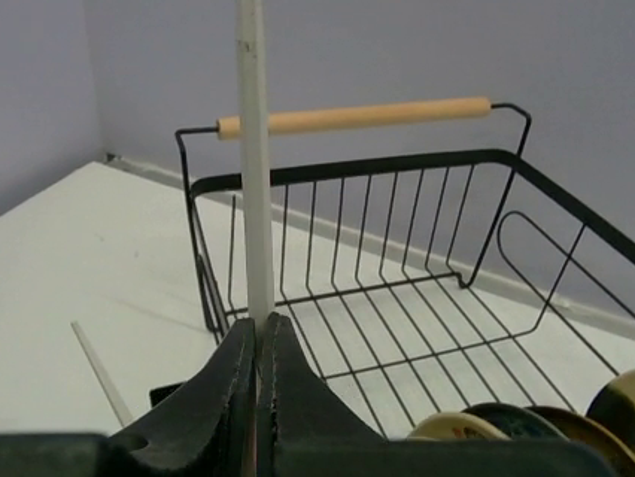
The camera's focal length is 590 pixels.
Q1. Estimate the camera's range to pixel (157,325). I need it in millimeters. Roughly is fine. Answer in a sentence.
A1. Pixel (157,325) lies at roughly 539 mm from the camera.

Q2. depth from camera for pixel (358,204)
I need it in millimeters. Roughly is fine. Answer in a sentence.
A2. Pixel (358,204) sits 665 mm from the camera.

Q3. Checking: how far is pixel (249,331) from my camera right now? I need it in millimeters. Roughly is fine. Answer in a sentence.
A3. Seen from the camera, pixel (249,331) lies at a depth of 130 mm.

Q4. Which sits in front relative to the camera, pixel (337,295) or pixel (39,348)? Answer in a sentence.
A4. In the depth comparison of pixel (337,295) and pixel (39,348), the closer one is pixel (39,348).

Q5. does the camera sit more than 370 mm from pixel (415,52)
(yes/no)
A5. Yes.

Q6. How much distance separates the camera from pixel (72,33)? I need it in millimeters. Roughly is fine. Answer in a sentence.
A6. The distance between the lens and pixel (72,33) is 708 mm.

